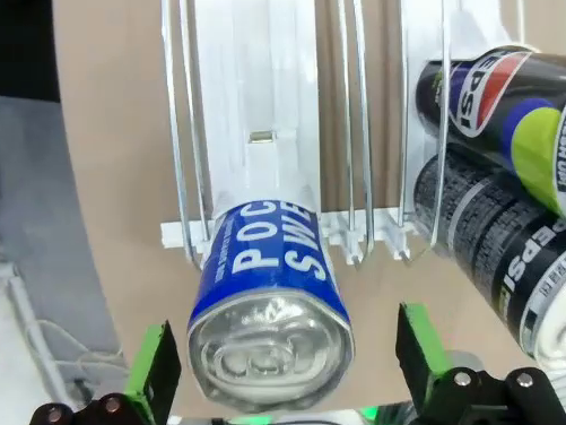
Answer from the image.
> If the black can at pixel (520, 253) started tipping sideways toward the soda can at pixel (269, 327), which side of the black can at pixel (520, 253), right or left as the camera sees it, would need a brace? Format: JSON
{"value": "left"}
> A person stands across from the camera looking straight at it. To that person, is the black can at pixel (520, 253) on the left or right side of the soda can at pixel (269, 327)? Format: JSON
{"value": "left"}
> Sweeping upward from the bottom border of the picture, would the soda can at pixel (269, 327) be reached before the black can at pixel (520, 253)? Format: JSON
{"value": "yes"}
